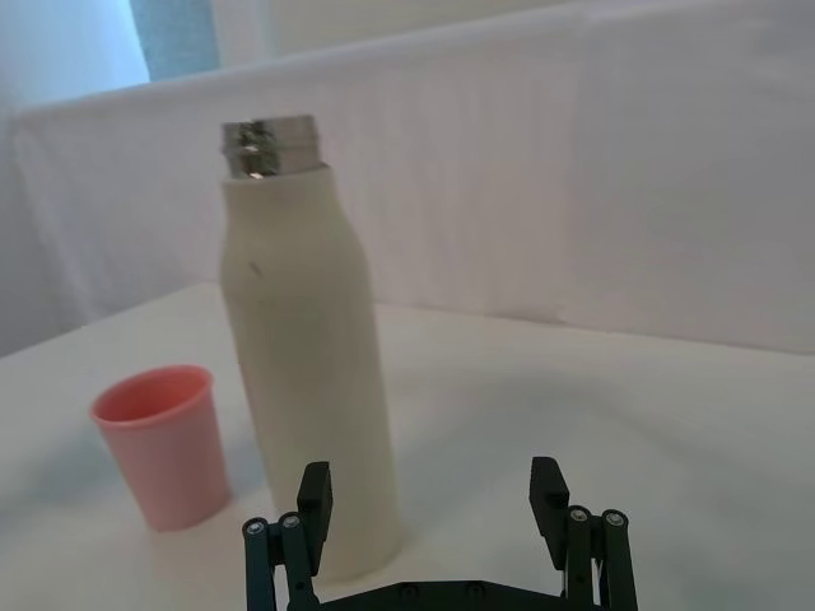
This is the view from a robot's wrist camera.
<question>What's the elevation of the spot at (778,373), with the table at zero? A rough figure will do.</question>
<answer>0 centimeters</answer>
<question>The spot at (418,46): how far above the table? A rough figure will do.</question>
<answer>29 centimeters</answer>
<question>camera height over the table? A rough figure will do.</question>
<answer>22 centimeters</answer>
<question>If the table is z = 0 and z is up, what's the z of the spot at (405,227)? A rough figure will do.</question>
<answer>10 centimeters</answer>
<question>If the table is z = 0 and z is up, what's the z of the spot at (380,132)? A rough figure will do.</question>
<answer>21 centimeters</answer>
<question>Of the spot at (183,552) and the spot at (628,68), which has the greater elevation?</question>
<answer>the spot at (628,68)</answer>
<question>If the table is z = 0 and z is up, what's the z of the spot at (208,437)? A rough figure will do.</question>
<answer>5 centimeters</answer>
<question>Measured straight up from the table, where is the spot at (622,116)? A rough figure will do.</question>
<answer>20 centimeters</answer>
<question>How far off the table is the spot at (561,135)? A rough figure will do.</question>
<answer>19 centimeters</answer>
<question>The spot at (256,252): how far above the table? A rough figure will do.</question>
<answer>18 centimeters</answer>
